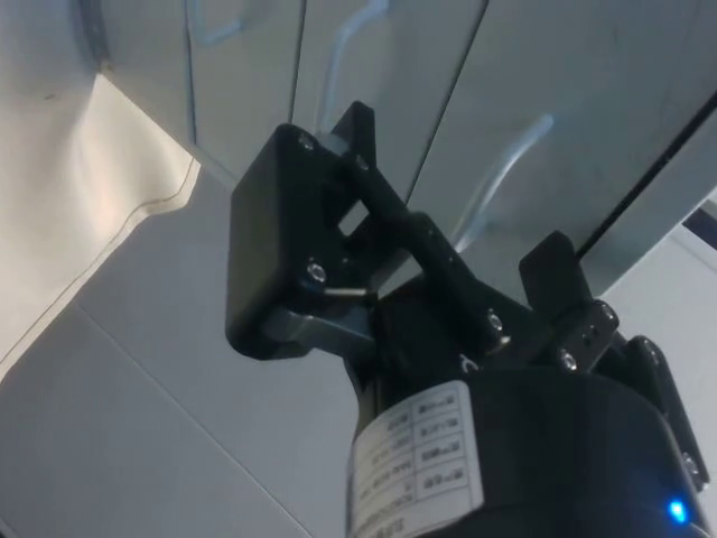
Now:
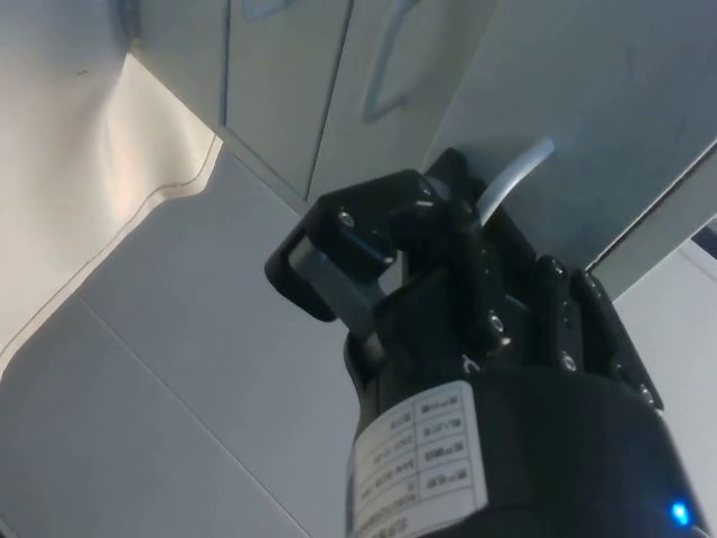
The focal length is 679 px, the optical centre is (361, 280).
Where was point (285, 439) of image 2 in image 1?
[286, 445]
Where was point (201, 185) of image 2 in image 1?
[183, 200]
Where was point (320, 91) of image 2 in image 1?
[282, 113]
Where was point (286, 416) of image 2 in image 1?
[287, 421]
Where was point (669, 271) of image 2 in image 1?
[669, 267]
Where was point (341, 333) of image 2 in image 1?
hidden
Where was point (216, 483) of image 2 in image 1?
[219, 490]
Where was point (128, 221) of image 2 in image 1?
[111, 238]
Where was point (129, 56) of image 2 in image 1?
[99, 77]
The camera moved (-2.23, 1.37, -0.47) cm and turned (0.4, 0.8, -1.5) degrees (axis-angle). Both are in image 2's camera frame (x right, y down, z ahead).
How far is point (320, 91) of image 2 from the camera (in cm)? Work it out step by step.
Match in image 1: (282, 113)
Lens distortion: small
With the camera's turn undone = (282, 113) rotated by (-0.4, -0.8, 1.5) degrees = (277, 116)
Shift in x = 277 − 320 = -43 px
Pixels from centre = 277 − 361 = -84 px
Depth = (focal length × move right − pixels from centre × move ahead) ÷ shift = (679 × (-2.23) − (-84) × (-0.47)) ÷ (-43) = (-1514.17 − 39.48) ÷ (-43) = -1553.65 ÷ (-43) = 36.1 cm
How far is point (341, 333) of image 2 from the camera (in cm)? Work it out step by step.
Match in image 1: hidden, so can't triangulate
Depth by eye ≈ 126.2 cm
